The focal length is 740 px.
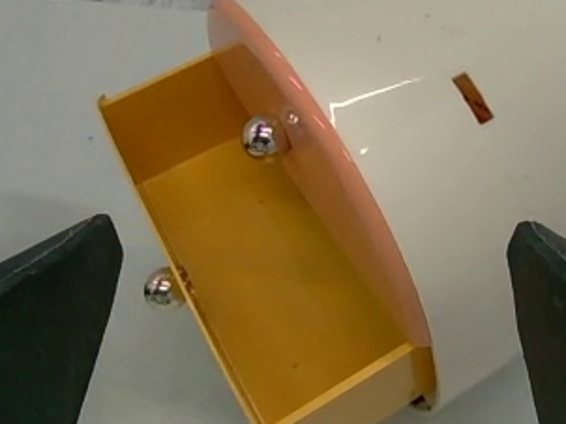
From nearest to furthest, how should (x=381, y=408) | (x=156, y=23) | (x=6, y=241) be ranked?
(x=381, y=408), (x=6, y=241), (x=156, y=23)

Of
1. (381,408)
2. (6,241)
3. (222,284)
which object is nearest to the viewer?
(381,408)

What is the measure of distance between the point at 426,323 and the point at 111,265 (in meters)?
0.168

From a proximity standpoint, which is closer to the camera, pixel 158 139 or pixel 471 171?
pixel 471 171

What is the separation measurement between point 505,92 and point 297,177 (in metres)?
0.110

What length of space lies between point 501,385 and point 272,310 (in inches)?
6.42

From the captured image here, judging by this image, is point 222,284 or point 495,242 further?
point 222,284

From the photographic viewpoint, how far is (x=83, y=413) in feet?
1.666

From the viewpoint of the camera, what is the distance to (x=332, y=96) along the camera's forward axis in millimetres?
285

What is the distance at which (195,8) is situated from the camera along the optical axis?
0.731 m

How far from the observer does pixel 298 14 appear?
31.2 centimetres

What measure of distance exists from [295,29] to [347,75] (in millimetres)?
36

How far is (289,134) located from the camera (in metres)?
0.321

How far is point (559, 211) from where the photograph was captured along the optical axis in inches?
11.61

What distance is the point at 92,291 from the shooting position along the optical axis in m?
0.142

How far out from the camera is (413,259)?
0.917 ft

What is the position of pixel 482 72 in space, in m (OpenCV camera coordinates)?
(0.081, -0.057, 0.289)

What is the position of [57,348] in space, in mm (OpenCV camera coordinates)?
(-37, 22, 127)

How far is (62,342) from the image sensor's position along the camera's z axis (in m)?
0.128

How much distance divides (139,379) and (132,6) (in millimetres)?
393

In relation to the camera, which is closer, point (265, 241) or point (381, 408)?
point (381, 408)

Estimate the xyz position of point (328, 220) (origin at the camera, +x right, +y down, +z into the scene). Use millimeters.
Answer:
(21, 3, 331)
